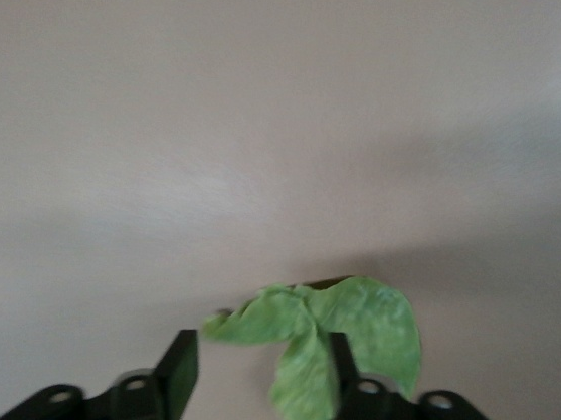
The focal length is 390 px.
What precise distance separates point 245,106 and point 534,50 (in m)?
0.182

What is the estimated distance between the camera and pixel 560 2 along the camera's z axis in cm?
23.0

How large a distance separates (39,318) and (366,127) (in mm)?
282

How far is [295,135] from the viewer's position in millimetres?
260

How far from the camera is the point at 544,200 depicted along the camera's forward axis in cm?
24.0

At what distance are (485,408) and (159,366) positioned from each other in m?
0.234

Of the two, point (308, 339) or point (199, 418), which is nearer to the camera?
point (308, 339)

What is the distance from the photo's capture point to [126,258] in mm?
285

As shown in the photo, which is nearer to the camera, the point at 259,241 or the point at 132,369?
the point at 259,241

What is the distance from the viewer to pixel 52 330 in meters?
0.299

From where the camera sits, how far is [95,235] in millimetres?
287

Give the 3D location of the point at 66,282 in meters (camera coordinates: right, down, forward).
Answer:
(-0.161, 0.055, 0.294)

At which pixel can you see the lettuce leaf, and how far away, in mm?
(364, 322), 259 mm

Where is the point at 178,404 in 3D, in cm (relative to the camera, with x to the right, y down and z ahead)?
(-3.6, 6.8, 13.5)

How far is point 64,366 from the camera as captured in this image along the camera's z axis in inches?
11.83

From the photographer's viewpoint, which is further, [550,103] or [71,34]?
[71,34]

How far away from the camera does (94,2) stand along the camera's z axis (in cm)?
27.3

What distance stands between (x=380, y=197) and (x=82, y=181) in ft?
0.696
